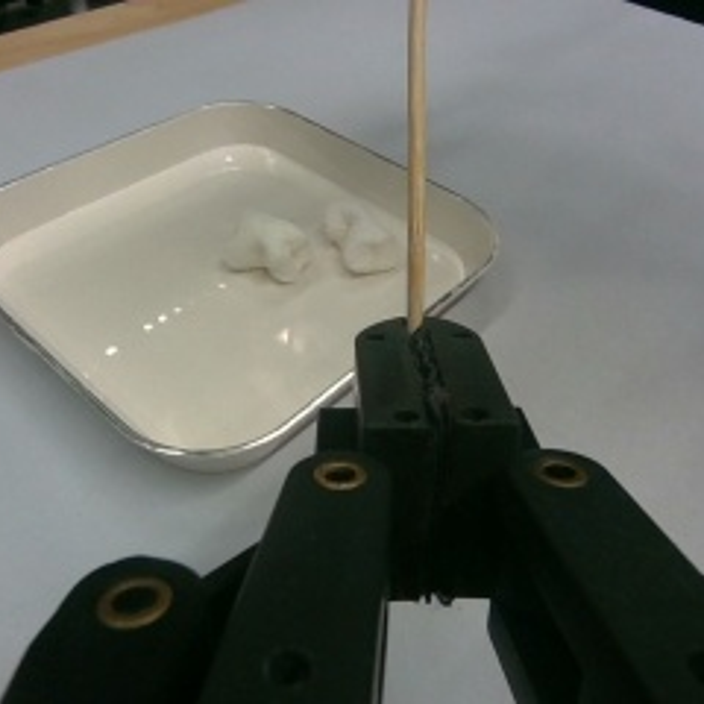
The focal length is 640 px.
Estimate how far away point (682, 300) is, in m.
0.24
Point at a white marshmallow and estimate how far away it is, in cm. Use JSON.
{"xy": [268, 244], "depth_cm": 22.9}
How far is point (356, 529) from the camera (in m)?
0.06
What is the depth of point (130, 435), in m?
0.16
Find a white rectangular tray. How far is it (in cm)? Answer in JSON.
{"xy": [203, 350], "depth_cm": 20.3}
